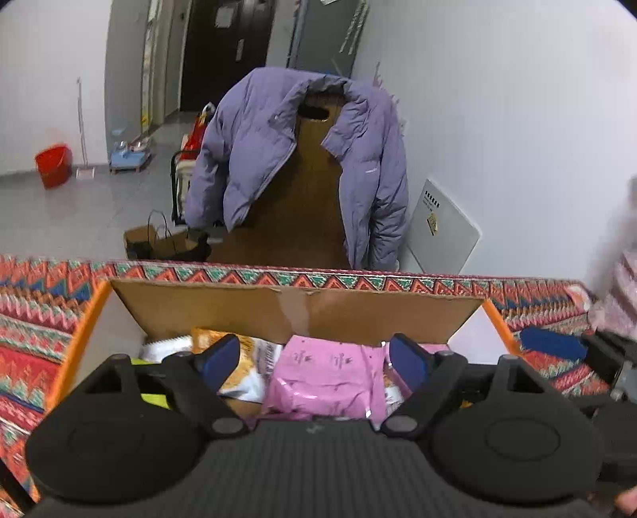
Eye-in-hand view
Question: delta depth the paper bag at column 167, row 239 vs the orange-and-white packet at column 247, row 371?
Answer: ~31.2 inches

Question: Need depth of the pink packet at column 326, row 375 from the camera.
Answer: ~7.5 inches

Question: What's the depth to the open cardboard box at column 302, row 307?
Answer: ~8.8 inches

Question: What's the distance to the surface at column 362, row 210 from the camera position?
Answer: ~33.7 inches

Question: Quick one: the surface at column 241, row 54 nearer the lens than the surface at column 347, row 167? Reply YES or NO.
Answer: NO

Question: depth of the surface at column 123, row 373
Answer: ~3.0 inches

